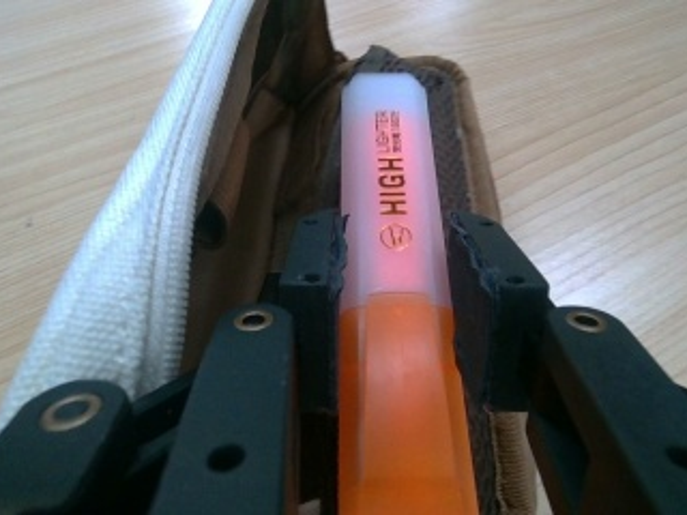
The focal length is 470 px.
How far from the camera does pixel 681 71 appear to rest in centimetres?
25.4

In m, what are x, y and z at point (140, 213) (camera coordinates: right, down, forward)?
(-0.040, -0.009, 0.094)

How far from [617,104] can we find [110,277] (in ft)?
0.848

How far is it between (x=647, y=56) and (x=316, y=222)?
270 mm

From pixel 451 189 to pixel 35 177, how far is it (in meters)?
0.211

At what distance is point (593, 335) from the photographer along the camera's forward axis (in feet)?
0.230

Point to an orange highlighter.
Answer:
[396,322]

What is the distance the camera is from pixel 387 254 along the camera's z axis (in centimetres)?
11.0

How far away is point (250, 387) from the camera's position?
0.062 m

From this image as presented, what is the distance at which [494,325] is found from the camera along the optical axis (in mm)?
79

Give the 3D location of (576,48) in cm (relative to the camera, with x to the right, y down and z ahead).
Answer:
(14.1, -12.7, 27.4)

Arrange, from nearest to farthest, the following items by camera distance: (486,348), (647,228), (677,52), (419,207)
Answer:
1. (486,348)
2. (419,207)
3. (647,228)
4. (677,52)

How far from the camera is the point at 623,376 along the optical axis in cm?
6.1

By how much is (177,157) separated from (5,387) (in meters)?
0.137

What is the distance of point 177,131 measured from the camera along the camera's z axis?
104mm

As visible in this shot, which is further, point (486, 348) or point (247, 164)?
point (247, 164)

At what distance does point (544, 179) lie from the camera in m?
0.215

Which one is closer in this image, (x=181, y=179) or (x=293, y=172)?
(x=181, y=179)
